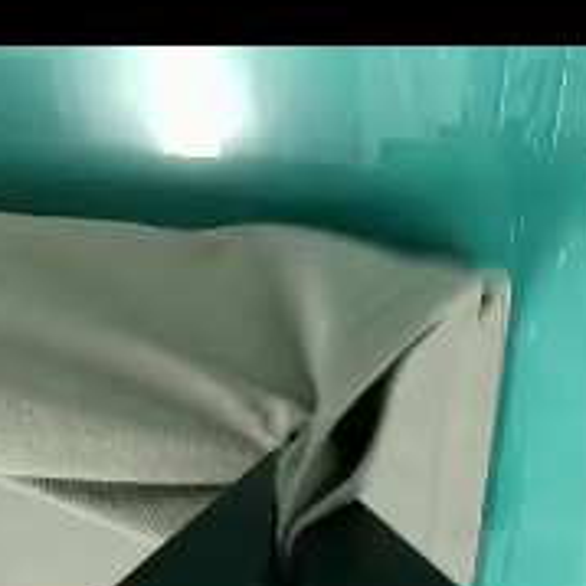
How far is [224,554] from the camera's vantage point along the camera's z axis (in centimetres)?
11.2

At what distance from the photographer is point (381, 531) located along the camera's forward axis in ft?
0.396

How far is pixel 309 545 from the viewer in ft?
0.394

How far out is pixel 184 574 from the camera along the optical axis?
0.105 meters

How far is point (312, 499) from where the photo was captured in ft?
0.447

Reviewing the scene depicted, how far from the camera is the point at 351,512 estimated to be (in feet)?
0.424
